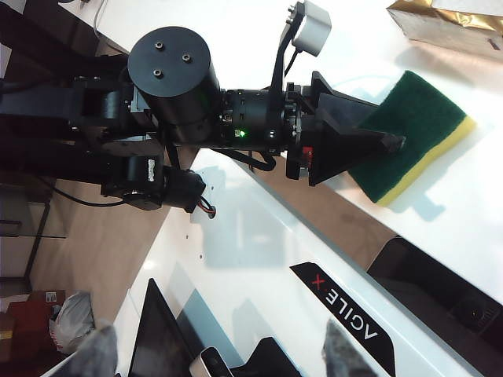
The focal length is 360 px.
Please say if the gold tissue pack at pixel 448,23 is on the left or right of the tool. Right
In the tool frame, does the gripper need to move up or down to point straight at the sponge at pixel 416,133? Down
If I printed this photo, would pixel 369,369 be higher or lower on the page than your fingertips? Lower
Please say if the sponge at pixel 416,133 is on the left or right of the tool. Right
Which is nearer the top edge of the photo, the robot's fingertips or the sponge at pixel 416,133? The sponge at pixel 416,133
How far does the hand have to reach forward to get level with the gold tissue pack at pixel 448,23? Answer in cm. 24.0cm
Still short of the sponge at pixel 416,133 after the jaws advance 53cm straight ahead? Nope
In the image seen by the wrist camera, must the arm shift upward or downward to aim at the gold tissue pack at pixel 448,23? Up
